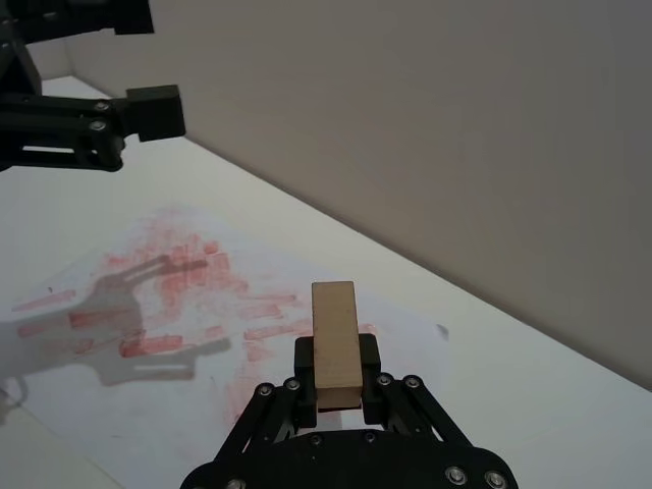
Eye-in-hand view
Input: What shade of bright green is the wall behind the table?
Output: The wall isn't green; it is a plain greyish beige.
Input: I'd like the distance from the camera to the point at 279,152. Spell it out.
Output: forty-two centimetres
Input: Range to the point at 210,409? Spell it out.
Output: twenty-six centimetres
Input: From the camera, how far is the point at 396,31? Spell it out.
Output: twenty-nine centimetres
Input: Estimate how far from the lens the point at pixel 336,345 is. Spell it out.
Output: sixteen centimetres
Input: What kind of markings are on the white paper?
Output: The paper has uneven red smudges and streaks on it.
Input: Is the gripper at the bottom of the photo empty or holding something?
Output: Holding a tan block
